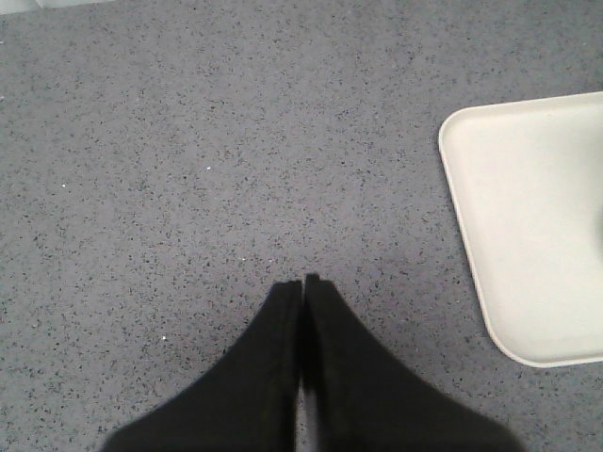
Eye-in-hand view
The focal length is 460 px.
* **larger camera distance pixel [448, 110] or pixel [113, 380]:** pixel [448, 110]
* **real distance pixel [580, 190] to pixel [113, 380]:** 40 centimeters
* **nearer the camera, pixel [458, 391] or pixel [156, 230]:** pixel [458, 391]
